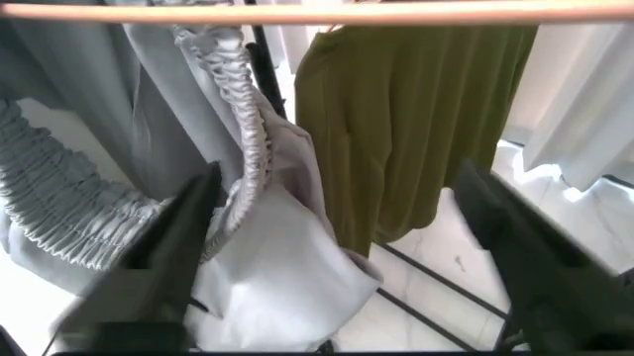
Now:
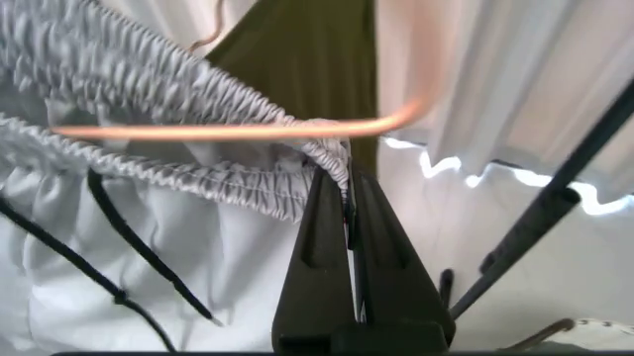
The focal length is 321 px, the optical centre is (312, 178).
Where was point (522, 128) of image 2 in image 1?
out of view
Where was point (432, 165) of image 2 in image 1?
[526, 169]
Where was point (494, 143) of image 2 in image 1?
[614, 158]
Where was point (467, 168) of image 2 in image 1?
[569, 180]
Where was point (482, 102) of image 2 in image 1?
[611, 107]
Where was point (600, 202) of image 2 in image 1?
out of view
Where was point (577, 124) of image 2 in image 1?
out of view
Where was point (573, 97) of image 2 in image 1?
out of view
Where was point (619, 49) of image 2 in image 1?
out of view
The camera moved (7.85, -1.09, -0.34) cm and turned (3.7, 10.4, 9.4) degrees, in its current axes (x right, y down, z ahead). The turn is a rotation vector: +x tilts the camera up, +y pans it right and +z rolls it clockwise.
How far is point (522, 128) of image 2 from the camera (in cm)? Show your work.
Same point in image 1: out of view, so can't triangulate
Depth ≈ 112.2 cm
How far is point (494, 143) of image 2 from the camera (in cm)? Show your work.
Same point in image 1: (614, 158)
Lens distortion: too large to triangulate
Depth ≈ 112.7 cm
